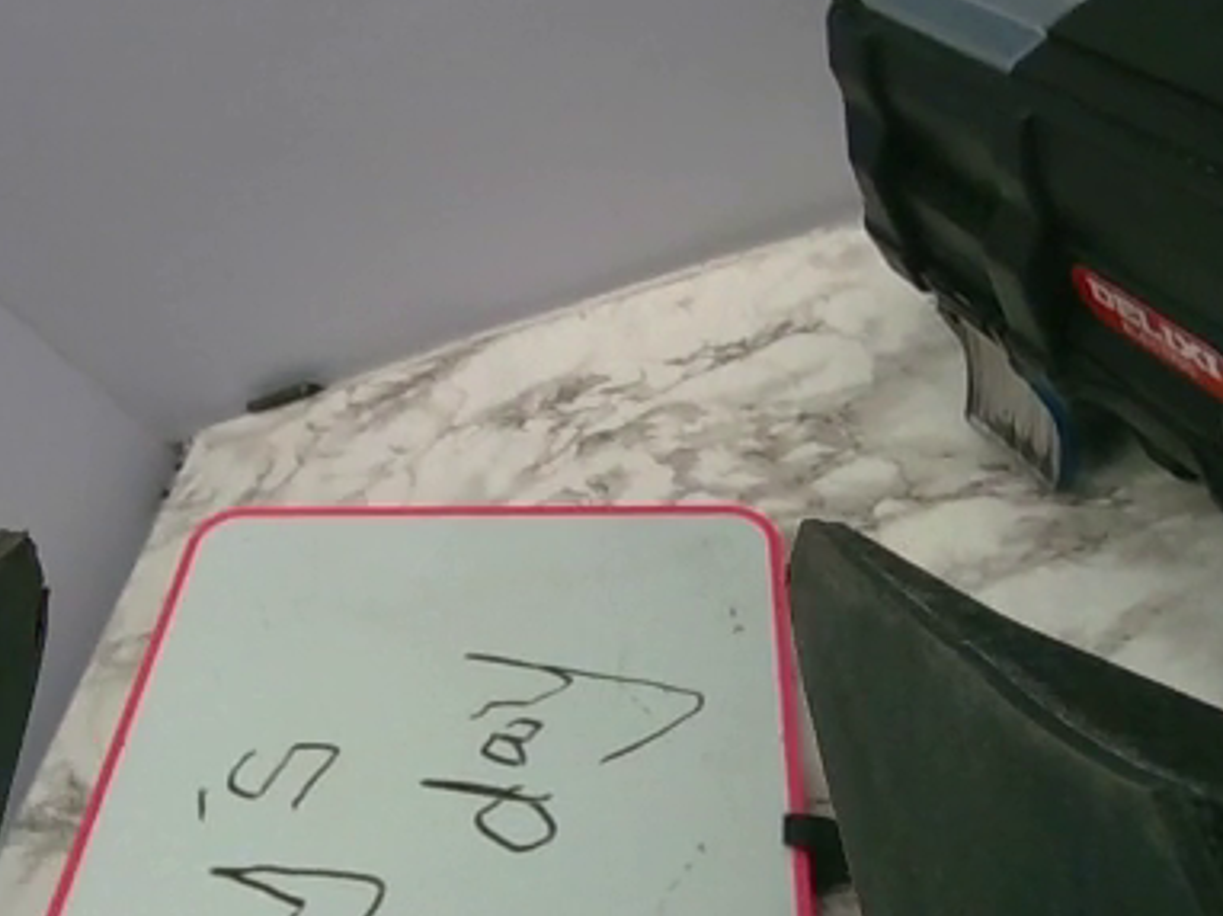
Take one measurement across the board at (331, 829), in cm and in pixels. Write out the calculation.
Real span ~ 28.9 cm
Opposite edges: (81, 829), (779, 829)
Span in the image = 779 - 81 = 698 px
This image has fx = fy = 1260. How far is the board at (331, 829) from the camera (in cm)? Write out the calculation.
Distance = focal length * real span / span in the image = 1260 * 28.9 / 698 = 52.2 cm
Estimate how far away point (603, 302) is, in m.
0.850
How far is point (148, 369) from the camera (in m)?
1.067
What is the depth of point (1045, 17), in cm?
42.5
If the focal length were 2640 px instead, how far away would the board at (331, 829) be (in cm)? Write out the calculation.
Distance = focal length * real span / span in the image = 2640 * 28.9 / 698 = 109.3 cm
